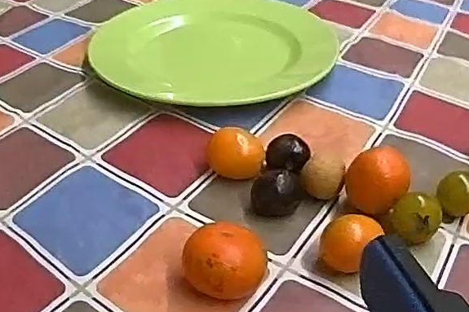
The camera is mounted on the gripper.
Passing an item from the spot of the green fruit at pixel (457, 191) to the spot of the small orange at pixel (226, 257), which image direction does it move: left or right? Left.
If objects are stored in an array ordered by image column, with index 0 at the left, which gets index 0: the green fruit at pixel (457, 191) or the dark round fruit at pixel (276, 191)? The dark round fruit.
